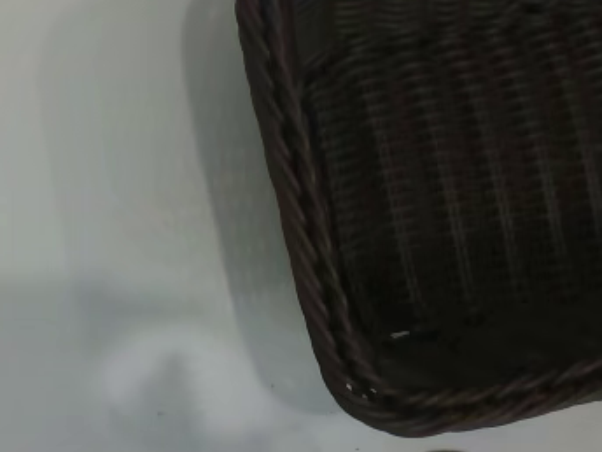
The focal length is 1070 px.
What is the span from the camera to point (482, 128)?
0.479 m

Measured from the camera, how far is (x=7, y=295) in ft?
1.469

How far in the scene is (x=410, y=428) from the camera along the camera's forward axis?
37.2 centimetres

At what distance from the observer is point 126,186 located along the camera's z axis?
18.25 inches

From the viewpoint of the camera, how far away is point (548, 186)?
1.581ft

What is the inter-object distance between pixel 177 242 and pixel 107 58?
8.6 centimetres

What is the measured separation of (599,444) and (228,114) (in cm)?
22.4

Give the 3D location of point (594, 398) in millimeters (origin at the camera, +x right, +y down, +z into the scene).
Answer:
(104, 62, 388)

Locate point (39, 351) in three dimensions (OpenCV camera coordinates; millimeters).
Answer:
(-111, 53, 448)

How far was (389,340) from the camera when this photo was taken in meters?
0.461

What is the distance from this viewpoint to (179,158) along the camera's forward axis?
0.470 m

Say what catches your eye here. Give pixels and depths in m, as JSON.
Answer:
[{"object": "basket", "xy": [529, 204], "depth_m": 0.480}]

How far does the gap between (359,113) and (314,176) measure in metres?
0.100

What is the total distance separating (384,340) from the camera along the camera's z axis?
460 mm

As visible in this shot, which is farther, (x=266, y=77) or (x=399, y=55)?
(x=399, y=55)

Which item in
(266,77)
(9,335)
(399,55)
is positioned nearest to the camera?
(266,77)

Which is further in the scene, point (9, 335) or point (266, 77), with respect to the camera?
point (9, 335)

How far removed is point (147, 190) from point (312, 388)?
0.113 metres
